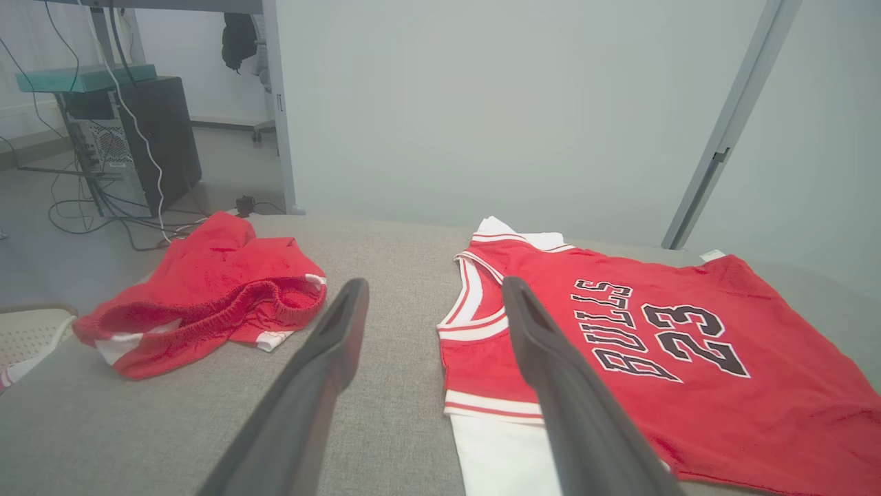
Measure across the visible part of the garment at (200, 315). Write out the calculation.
Actual size ≈ 20.9 cm
Opposite edges: (126, 376), (293, 239)
Size in the image = √((293 - 126)² + (376 - 239)²) = 216 px
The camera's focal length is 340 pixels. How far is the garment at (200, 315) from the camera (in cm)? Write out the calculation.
Distance = focal length × actual size / size in the image = 340 × 20.9 / 216 = 32.9 cm
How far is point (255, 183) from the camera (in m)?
1.781
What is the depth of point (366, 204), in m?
0.878
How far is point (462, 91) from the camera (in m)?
0.731
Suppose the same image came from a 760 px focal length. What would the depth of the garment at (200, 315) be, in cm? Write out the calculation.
Distance = focal length × actual size / size in the image = 760 × 20.9 / 216 = 73.5 cm
